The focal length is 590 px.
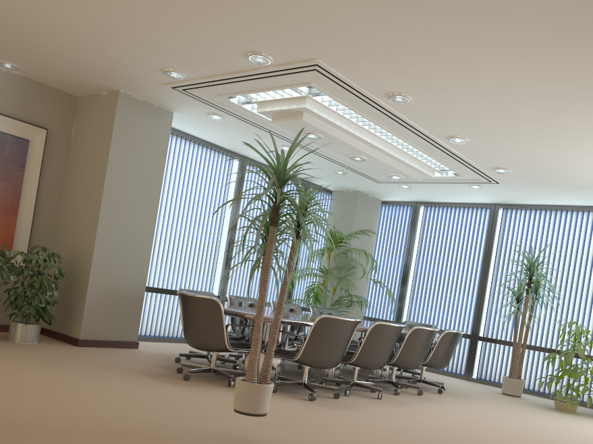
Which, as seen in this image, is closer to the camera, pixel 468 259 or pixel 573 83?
pixel 573 83

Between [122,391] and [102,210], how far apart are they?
289cm

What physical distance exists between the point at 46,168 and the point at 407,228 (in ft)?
21.2

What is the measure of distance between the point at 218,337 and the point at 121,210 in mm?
2433

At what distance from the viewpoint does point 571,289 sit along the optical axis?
9181mm

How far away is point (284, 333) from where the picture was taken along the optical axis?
21.3 ft

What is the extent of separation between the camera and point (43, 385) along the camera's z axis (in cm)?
453

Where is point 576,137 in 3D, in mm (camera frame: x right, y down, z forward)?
(2864, -862, 6172)

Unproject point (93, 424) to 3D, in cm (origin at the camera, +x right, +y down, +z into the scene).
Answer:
(-128, 127, 364)

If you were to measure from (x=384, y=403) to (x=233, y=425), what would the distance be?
7.98 feet

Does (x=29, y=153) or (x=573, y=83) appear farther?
(x=29, y=153)

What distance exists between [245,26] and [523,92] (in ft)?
7.98

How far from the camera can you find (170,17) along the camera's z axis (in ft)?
16.4

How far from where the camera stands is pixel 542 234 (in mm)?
9663

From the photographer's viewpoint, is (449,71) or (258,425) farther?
(449,71)

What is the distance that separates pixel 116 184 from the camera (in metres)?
7.21

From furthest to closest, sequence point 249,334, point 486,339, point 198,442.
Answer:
point 486,339, point 249,334, point 198,442

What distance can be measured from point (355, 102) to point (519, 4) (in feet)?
8.16

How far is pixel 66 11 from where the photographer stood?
17.3ft

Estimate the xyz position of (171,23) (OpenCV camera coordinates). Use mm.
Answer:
(-1022, -1612, 5137)

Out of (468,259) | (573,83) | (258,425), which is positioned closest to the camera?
(258,425)

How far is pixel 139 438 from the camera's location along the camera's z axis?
3482mm

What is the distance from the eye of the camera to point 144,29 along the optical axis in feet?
17.6
